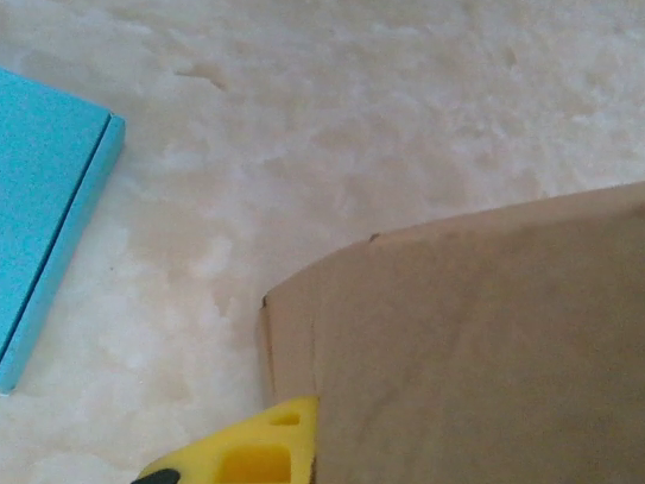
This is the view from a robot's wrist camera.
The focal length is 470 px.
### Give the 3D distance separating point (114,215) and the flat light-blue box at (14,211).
0.047 metres

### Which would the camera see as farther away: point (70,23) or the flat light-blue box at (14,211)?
point (70,23)

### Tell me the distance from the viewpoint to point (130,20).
0.259 metres

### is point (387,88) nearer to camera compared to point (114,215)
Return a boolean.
false

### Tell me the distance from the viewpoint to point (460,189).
0.306 metres

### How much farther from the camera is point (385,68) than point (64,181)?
0.107 metres

